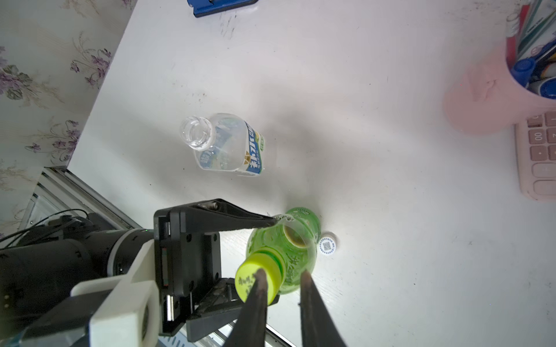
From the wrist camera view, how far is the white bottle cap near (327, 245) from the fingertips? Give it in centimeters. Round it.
26cm
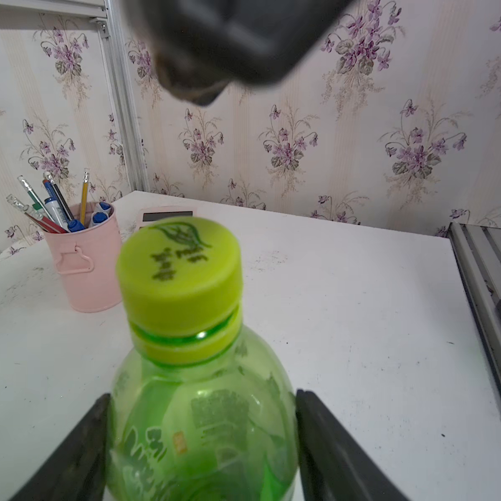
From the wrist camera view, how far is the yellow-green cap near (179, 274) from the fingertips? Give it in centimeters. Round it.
6cm
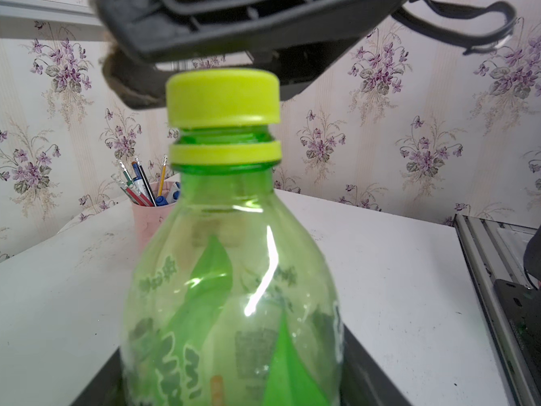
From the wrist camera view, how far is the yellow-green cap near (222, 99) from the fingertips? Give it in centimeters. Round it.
7cm
